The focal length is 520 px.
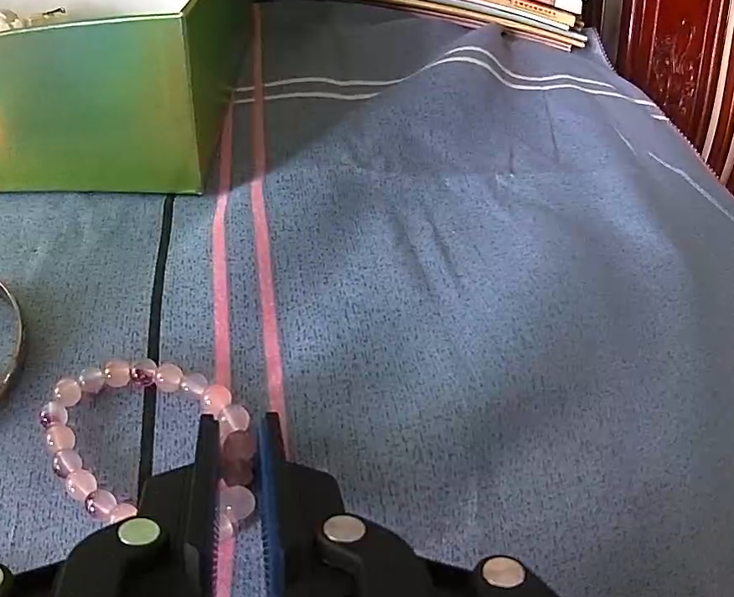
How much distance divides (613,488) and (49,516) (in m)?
0.155

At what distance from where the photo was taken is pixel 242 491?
11.1 cm

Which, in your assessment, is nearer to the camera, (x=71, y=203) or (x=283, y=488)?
(x=283, y=488)

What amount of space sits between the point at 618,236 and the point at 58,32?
229 mm

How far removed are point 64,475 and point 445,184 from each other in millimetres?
173

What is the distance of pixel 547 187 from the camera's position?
0.221m

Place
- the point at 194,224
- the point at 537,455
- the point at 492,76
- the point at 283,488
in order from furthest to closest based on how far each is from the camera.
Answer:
the point at 492,76 > the point at 194,224 > the point at 537,455 > the point at 283,488

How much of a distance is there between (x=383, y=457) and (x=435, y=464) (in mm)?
14

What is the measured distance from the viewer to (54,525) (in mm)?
101

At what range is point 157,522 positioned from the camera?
7.0cm

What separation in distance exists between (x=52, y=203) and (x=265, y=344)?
10.9 centimetres

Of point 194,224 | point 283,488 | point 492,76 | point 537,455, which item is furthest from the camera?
point 492,76

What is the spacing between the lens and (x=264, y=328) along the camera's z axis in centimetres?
15.1

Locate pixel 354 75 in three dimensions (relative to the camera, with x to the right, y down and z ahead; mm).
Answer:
(-2, -119, 260)

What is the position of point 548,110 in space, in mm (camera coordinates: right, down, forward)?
(108, -104, 270)

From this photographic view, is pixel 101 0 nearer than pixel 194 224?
No

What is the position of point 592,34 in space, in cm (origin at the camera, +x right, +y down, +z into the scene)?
(21.0, -22.1, 37.7)

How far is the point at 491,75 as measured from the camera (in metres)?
0.266

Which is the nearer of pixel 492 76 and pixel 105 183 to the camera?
pixel 105 183

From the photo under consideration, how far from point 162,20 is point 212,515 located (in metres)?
0.136

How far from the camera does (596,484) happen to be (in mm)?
134

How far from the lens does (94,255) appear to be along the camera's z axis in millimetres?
161

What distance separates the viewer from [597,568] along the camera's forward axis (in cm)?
11.7
